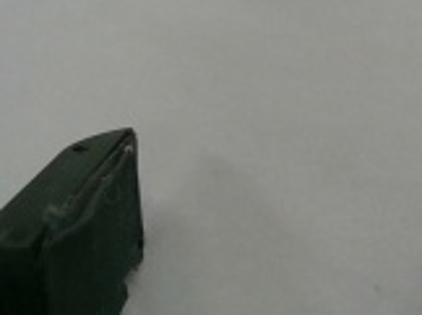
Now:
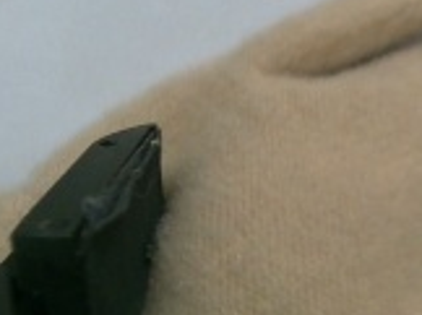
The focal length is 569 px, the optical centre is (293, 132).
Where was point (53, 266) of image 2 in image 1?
on the gripper
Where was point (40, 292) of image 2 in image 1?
on the gripper
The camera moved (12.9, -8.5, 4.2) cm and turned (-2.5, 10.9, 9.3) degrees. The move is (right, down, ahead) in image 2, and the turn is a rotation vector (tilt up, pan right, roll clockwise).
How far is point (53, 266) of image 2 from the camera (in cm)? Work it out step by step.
Same point in image 1: it moves with the camera, so can't triangulate
Estimated depth ~ 6.6 cm
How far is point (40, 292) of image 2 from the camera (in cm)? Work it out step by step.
Same point in image 1: it moves with the camera, so can't triangulate
Estimated depth ~ 6.6 cm
